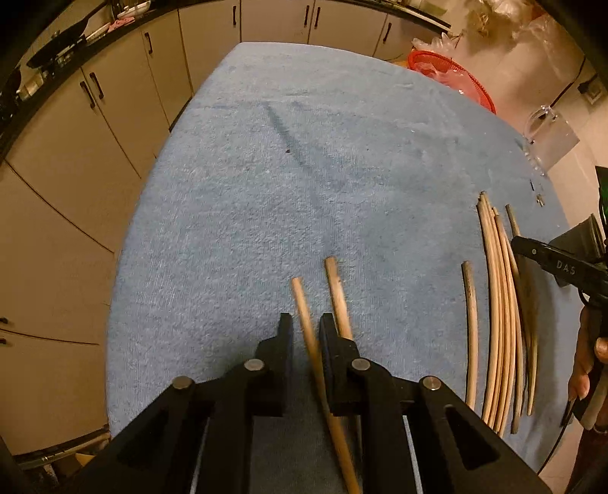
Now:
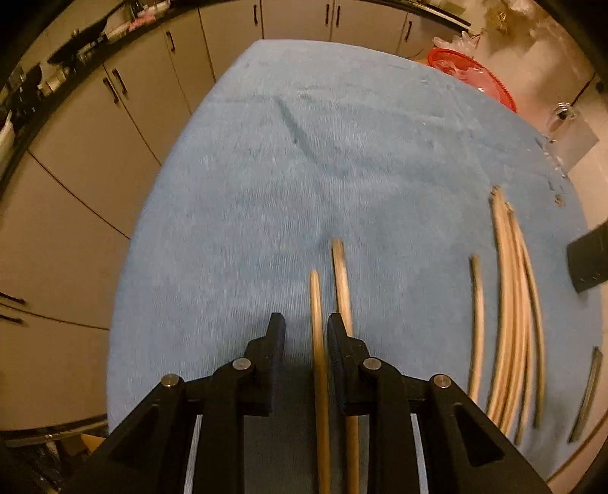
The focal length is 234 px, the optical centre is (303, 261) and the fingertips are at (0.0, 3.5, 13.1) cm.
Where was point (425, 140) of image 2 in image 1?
[415, 149]
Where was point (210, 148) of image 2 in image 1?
[200, 159]
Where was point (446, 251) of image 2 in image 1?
[439, 259]
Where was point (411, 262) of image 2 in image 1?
[406, 272]
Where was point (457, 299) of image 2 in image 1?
[451, 306]
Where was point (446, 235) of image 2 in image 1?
[438, 242]
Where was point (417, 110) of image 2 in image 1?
[404, 116]
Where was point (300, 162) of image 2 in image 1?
[295, 174]
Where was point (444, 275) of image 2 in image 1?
[437, 282]
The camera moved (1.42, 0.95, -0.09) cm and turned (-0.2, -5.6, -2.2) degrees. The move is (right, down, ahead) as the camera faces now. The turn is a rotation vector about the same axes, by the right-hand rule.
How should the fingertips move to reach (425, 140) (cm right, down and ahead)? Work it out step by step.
Same point in image 1: (415, 149)
Lens distortion: too large to triangulate
Depth by eye: about 18.0 cm
Right of the camera: about 11.7 cm
Down from the camera: about -11.5 cm
Offset = (right, down, depth) - fingertips = (11.7, -11.5, 18.0) - (0.0, 3.5, 13.1) = (11.7, -15.0, 4.9) cm
Is that point where the fingertips would close? no
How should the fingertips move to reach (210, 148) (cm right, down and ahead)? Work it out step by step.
Same point in image 1: (200, 159)
Lens distortion: large, but it mostly cancels out here
With the camera's turn undone = (200, 159) rotated by (0.2, 5.6, 2.2) degrees = (230, 158)
Shift in x = 230 - 210 = 20 px
Pixels from centre = 230 - 303 = -73 px
Depth = (focal length * move right - pixels from centre * move ahead) / shift = (234 * 1.42 - (-73) * (-0.09)) / 20 = (332.28 - 6.57) / 20 = 325.71 / 20 = 16.3 cm
Right of the camera: about -7.5 cm
Down from the camera: about -9.2 cm
Offset = (right, down, depth) - fingertips = (-7.5, -9.2, 16.3) - (0.0, 3.5, 13.1) = (-7.5, -12.7, 3.2) cm
Is that point where the fingertips would close? no
